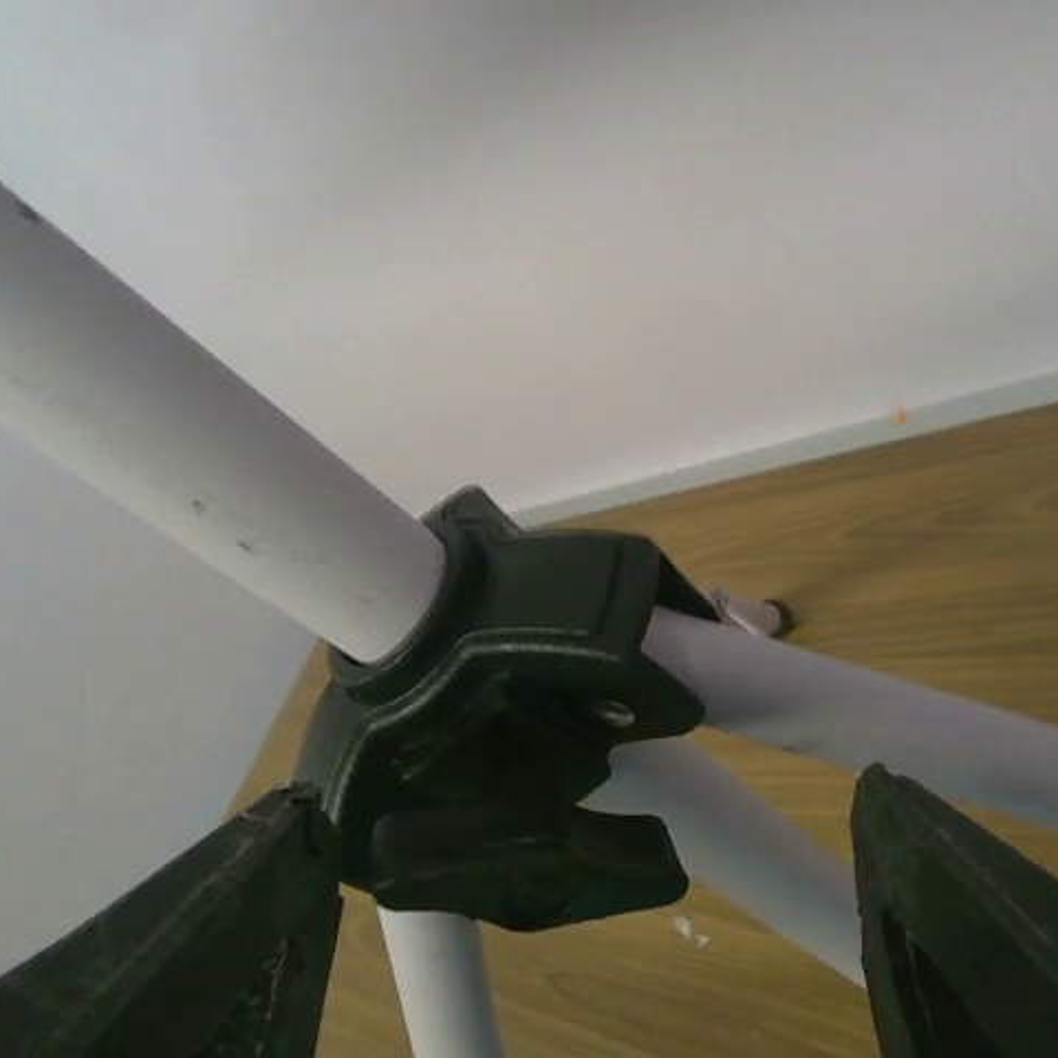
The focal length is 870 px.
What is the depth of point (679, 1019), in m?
0.341
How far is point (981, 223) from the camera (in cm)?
37.9
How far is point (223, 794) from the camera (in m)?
0.732
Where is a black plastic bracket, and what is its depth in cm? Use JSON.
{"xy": [452, 750], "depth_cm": 10.4}
